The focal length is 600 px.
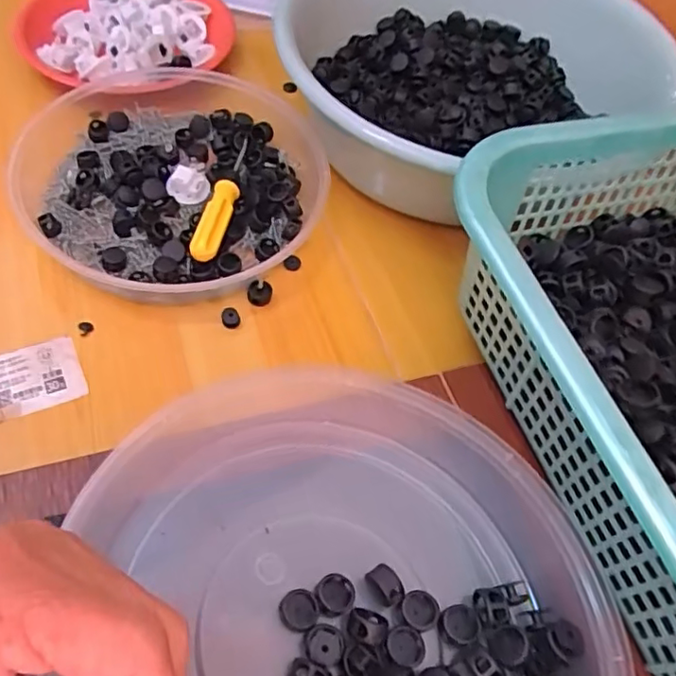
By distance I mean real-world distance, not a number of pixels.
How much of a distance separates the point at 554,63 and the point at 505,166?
285 millimetres

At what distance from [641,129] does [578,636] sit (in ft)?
0.913

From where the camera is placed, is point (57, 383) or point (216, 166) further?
point (216, 166)

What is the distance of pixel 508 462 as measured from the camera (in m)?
0.298

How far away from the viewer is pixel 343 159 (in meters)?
0.496

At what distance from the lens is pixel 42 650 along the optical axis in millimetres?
131

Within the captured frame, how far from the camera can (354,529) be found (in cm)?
29.8

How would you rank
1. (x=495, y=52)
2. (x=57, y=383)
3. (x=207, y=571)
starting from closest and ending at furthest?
(x=207, y=571), (x=57, y=383), (x=495, y=52)

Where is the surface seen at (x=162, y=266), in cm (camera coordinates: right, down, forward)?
(-12.3, -5.0, 40.3)

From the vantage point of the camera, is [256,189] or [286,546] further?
[256,189]

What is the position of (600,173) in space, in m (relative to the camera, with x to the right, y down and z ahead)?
(0.155, -0.099, 0.397)

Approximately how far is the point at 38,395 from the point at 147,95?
0.918ft

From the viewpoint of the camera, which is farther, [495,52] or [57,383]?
[495,52]

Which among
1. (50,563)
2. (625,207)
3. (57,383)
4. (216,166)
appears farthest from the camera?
(216,166)

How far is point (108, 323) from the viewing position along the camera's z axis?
1.275 ft

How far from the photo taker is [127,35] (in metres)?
0.532

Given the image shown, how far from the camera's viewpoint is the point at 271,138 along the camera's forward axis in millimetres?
501

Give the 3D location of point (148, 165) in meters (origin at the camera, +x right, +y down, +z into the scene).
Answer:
(-0.148, -0.133, 0.450)

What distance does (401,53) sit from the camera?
550 millimetres

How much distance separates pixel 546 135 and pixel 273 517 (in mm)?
255

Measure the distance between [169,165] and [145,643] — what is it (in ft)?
1.294

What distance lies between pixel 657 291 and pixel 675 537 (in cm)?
17.6

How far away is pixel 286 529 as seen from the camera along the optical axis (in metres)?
0.291
